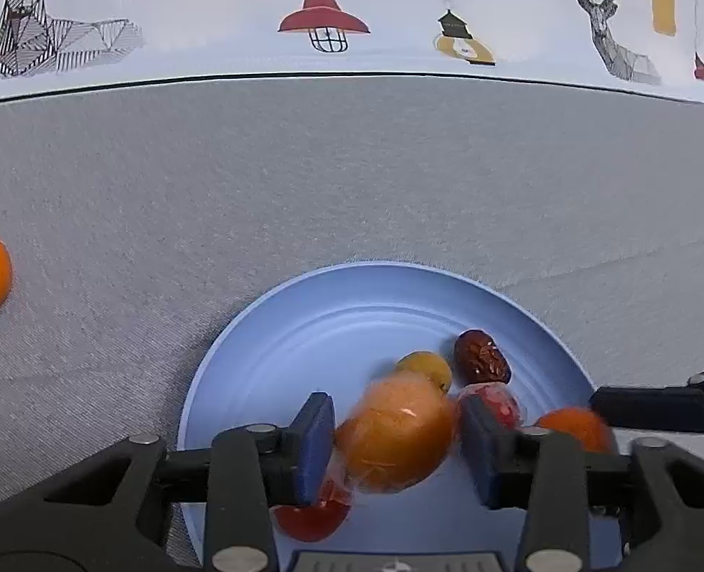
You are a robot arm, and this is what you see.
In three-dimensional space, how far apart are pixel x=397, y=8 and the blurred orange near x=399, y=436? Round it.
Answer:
17 inches
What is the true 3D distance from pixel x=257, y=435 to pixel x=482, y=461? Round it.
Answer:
2 inches
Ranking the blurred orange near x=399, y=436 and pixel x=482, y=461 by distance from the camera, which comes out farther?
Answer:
the blurred orange near x=399, y=436
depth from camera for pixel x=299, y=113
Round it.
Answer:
14 inches
